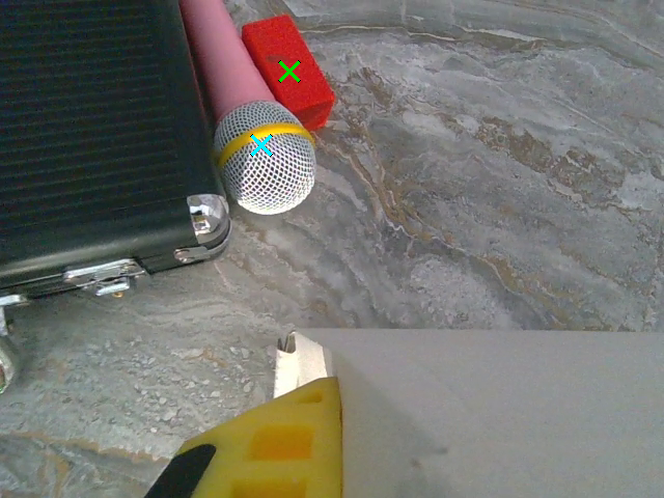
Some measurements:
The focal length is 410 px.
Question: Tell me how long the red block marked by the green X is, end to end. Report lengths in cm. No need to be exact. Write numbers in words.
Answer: seven centimetres

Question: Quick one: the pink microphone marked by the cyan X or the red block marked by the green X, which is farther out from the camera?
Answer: the red block

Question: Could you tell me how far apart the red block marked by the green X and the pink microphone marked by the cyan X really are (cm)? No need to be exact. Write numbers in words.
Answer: six centimetres

